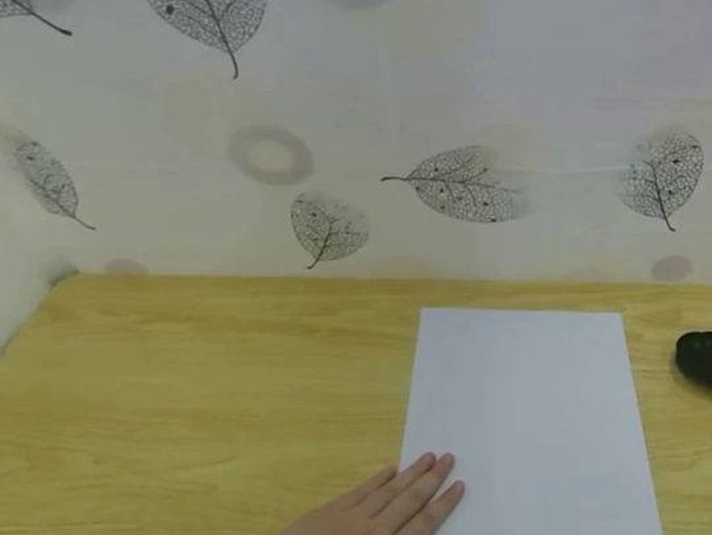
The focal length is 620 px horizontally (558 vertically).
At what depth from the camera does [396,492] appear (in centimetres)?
50.9

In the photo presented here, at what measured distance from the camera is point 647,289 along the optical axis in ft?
2.075

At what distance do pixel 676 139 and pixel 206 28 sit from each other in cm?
40.0

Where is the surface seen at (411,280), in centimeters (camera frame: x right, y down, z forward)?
(5.9, 1.6, 67.1)

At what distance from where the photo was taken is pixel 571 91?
48.1cm

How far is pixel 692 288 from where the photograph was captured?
0.624 meters

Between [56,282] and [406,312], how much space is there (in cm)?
37.2

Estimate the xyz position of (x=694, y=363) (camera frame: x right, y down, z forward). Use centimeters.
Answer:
(31.7, 10.4, 54.8)

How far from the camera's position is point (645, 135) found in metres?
0.501

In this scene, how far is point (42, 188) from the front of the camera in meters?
0.662

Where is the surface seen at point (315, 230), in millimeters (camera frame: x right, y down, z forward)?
(-39, -43, 654)

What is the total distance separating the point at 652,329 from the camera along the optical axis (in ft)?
1.958

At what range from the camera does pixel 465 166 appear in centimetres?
56.1

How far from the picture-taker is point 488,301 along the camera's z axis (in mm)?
663

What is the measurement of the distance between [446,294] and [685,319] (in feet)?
0.827

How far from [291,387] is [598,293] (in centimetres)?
32.7

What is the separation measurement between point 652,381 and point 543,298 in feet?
0.492
